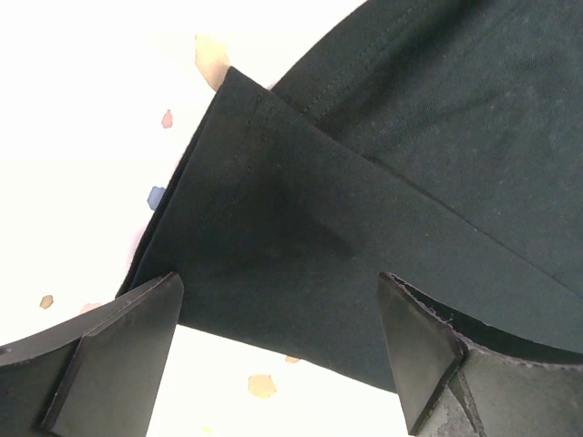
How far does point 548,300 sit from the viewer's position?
0.711 ft

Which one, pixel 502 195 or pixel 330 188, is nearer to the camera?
pixel 330 188

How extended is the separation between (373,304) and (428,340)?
0.092 m

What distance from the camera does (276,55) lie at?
0.127 m

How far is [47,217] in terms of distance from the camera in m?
0.130

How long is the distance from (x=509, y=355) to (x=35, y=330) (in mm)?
172

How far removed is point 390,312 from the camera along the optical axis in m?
0.129

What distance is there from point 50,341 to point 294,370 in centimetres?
13.7

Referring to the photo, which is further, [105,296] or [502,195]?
[502,195]

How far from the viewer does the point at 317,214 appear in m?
0.157

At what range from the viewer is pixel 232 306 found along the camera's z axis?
0.163 metres

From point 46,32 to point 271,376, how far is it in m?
0.176

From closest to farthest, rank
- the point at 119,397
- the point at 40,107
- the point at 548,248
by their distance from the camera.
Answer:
the point at 119,397 < the point at 40,107 < the point at 548,248

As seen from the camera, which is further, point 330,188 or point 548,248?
point 548,248

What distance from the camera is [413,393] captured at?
10.5 cm

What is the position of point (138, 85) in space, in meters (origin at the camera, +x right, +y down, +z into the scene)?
(-0.054, -0.047, 0.120)

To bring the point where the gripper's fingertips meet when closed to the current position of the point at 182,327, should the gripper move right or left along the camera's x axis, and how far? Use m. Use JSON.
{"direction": "left", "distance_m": 0.045}

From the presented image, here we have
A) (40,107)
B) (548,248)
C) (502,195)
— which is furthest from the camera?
(548,248)

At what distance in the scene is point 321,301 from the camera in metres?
0.175

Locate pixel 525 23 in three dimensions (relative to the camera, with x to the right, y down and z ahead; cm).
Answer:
(9.6, -8.4, 14.8)

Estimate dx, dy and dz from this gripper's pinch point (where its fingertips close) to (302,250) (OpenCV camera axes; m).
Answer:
(0.011, -0.011, 0.014)

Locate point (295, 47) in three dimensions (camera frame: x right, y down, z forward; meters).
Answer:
(-0.001, -0.063, 0.127)

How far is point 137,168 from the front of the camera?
131 millimetres

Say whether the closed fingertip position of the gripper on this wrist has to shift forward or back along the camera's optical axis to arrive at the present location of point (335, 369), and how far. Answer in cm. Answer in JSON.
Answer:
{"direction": "forward", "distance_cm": 5.0}

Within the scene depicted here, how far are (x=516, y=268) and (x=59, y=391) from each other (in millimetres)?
215

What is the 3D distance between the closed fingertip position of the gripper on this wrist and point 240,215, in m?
0.031

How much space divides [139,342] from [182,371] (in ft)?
0.257
